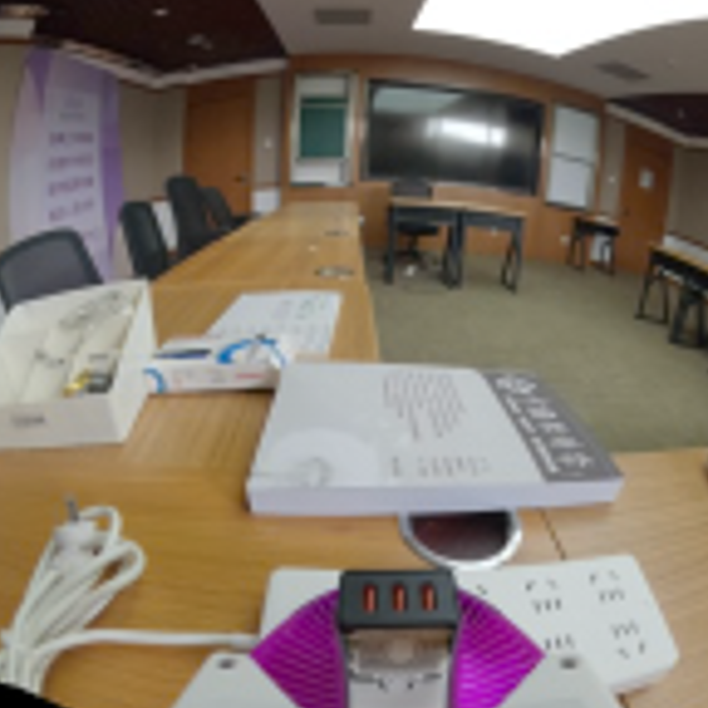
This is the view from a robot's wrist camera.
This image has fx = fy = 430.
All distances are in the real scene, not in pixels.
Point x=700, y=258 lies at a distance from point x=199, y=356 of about six hundred ninety-one centimetres.
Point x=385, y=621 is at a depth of eleven centimetres.
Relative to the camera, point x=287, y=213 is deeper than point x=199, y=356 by one hundred seventy-six centimetres.
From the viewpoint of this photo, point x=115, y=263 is three hundred eighty-one centimetres away.
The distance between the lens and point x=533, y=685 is seven centimetres.
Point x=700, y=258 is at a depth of four hundred seventy-one centimetres.
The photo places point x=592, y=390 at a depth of two hundred five centimetres.
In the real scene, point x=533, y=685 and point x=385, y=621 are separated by five centimetres, point to point.
